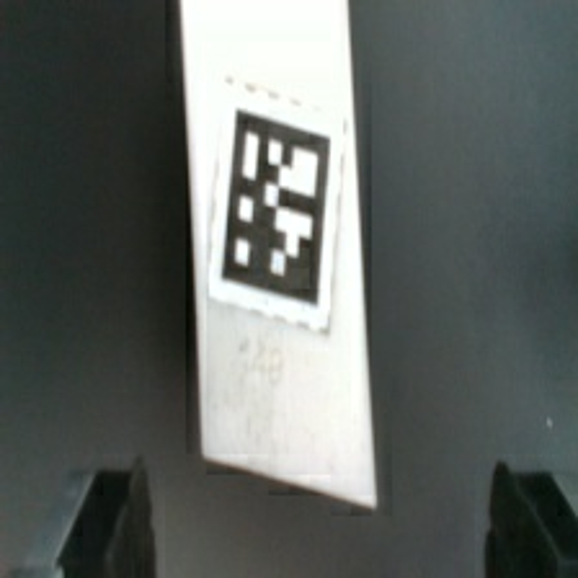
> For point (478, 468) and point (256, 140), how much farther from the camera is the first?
By about 0.035 meters.
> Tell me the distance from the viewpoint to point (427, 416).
0.118 meters, roughly.
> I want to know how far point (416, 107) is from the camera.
Depth: 0.121 meters.
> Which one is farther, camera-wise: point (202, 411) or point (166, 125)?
Point (166, 125) is further.
